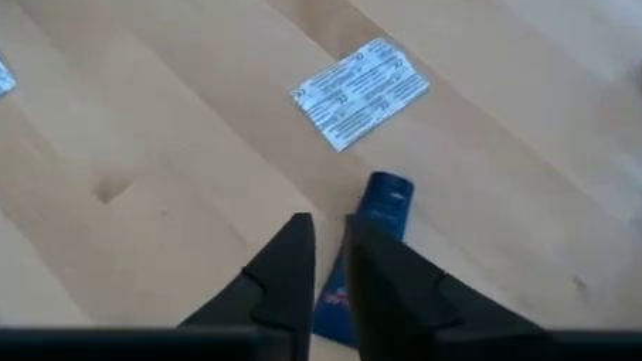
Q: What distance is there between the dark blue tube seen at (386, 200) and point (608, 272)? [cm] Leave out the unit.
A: 15.5
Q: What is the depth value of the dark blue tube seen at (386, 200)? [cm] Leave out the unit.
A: 28.1
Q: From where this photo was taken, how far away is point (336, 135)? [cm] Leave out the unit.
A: 31.7
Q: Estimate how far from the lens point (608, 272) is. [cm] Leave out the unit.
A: 30.9
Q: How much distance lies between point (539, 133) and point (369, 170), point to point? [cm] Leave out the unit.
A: 13.0
